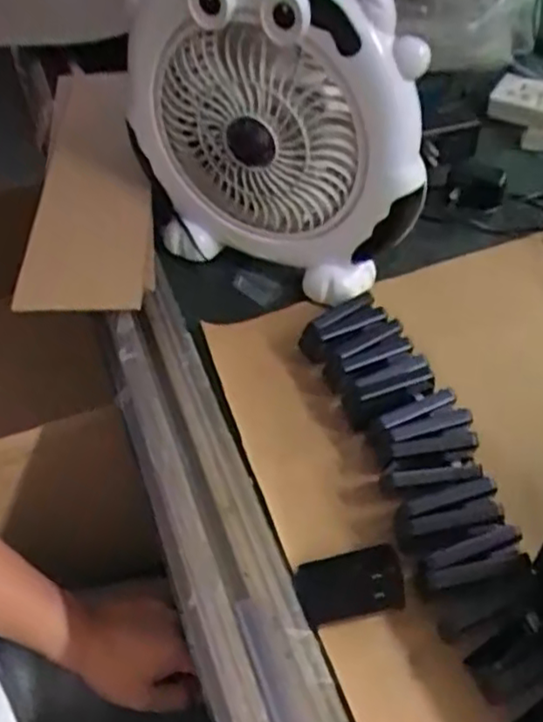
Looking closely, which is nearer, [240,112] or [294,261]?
[240,112]

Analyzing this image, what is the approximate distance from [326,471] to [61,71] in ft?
1.887

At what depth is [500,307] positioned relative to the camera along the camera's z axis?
0.613m

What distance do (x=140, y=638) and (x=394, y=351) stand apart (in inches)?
11.83

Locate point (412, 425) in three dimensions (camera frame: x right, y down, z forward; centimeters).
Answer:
(10.1, 4.6, 49.0)

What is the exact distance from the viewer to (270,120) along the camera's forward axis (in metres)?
0.543

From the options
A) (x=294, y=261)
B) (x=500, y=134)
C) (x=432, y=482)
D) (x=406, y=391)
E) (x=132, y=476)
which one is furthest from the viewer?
(x=500, y=134)

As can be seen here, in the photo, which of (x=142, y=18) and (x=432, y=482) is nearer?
(x=432, y=482)

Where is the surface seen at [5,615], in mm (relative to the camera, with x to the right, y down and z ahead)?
(-195, 187, 515)

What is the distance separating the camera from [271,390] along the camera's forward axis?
586 millimetres

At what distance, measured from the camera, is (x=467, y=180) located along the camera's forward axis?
2.105 feet

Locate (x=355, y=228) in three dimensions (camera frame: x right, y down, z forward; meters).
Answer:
(0.068, -0.106, 0.557)

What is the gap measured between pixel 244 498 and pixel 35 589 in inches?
7.13

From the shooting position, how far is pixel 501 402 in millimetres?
685

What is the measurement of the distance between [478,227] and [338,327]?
218 mm

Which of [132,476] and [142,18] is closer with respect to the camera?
[142,18]

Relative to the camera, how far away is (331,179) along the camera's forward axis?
537 mm

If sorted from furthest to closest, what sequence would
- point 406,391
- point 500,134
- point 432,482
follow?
point 500,134 > point 406,391 > point 432,482

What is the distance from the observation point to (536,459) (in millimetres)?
702

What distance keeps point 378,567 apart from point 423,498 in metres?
0.053

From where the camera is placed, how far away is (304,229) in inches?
23.10

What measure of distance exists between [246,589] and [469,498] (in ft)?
0.518

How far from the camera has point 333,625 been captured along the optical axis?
43.4 centimetres
